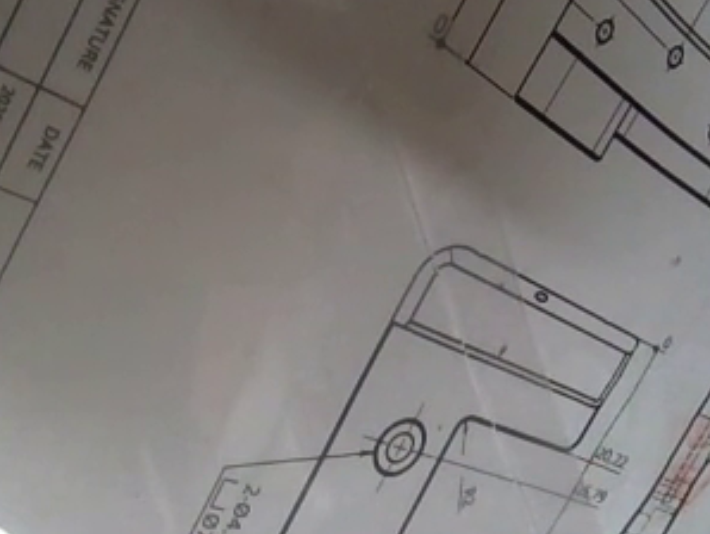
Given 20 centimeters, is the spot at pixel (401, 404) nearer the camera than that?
yes
